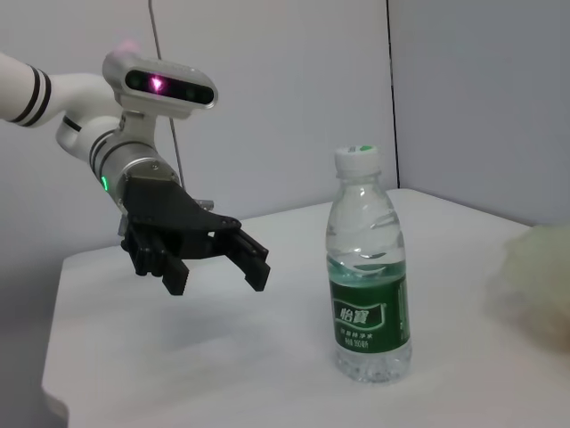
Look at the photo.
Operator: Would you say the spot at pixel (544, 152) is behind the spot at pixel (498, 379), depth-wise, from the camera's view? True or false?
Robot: True.
